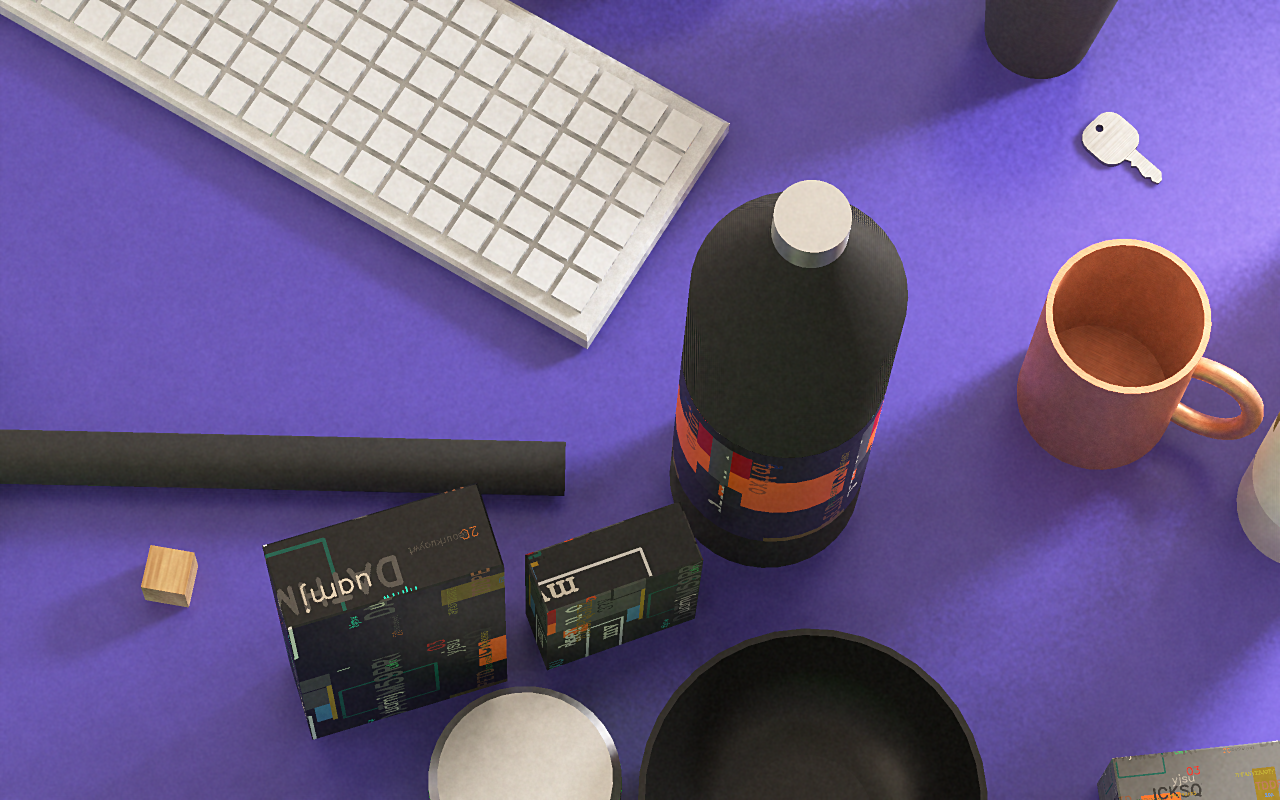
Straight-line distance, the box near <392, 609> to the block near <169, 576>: 0.2 metres.
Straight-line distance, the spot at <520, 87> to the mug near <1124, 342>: 0.3 metres.
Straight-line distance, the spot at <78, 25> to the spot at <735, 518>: 0.4 metres.
